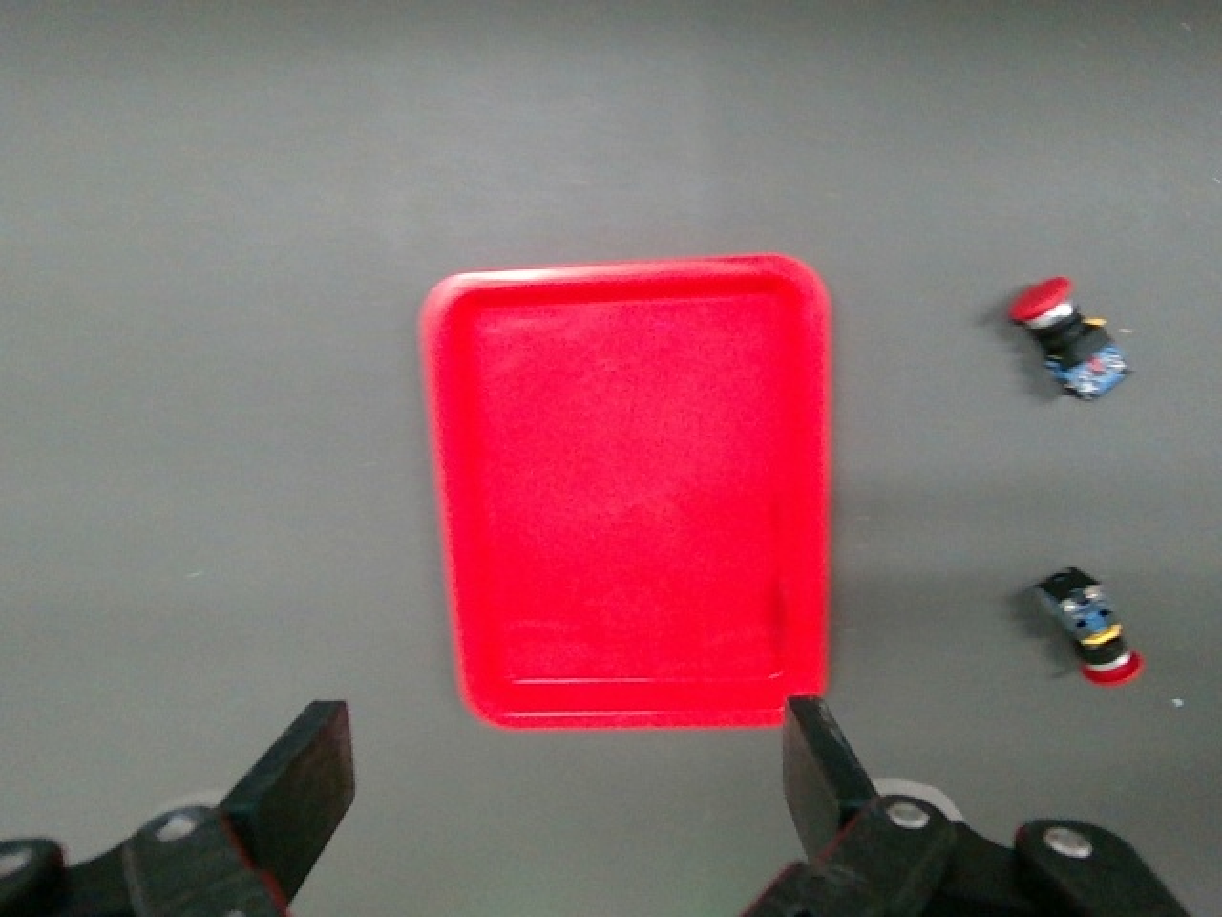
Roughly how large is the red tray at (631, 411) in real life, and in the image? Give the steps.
Real span ≈ 33.6 cm
Edges: (623, 265), (639, 725)
Apparent span = √((639 - 623)² + (725 - 265)²) = 460 px
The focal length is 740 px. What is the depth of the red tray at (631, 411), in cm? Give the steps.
Distance = focal length · real span / apparent span = 740 · 33.6 / 460 = 54.1 cm
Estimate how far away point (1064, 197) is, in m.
0.479
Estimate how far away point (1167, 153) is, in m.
0.470
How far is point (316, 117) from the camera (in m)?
0.499
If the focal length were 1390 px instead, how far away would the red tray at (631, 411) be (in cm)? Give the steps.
Distance = focal length · real span / apparent span = 1390 · 33.6 / 460 = 101.5 cm
